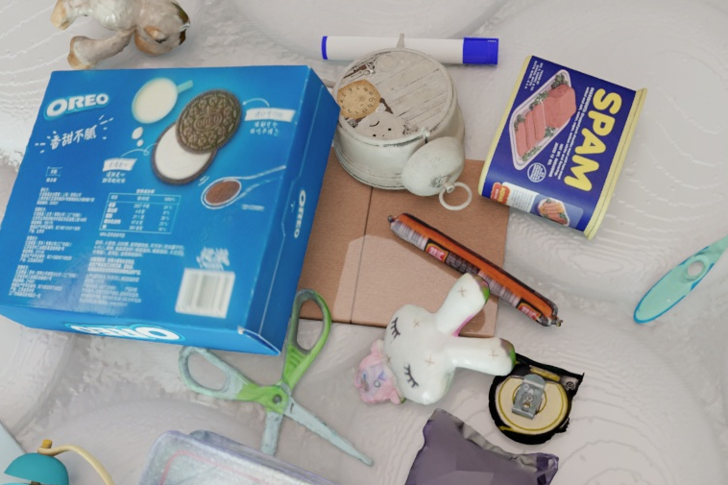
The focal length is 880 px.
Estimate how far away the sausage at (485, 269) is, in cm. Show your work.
Edge pixels: (389, 216), (561, 322)
True size across the line of sight ≈ 14.9 cm
Size in pixels = √((561 − 389)² + (322 − 216)²) = 202 px
Depth = focal length × true size ÷ size in pixels = 880 × 14.9 ÷ 202 = 64.9 cm
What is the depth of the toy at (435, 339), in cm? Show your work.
Edge pixels: (364, 402), (505, 339)
True size across the line of sight ≈ 11.0 cm
Size in pixels = √((505 − 364)² + (402 − 339)²) = 154 px
Depth = focal length × true size ÷ size in pixels = 880 × 11.0 ÷ 154 = 62.9 cm
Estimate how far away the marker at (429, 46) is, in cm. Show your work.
Edge pixels: (320, 50), (498, 52)
True size across the line of sight ≈ 14.3 cm
Size in pixels = √((498 − 320)² + (52 − 50)²) = 178 px
Depth = focal length × true size ÷ size in pixels = 880 × 14.3 ÷ 178 = 70.7 cm
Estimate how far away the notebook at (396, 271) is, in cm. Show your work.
Edge pixels: (303, 260), (497, 307)
True size across the line of sight ≈ 15.3 cm
Size in pixels = √((497 − 303)² + (307 − 260)²) = 200 px
Depth = focal length × true size ÷ size in pixels = 880 × 15.3 ÷ 200 = 67.3 cm
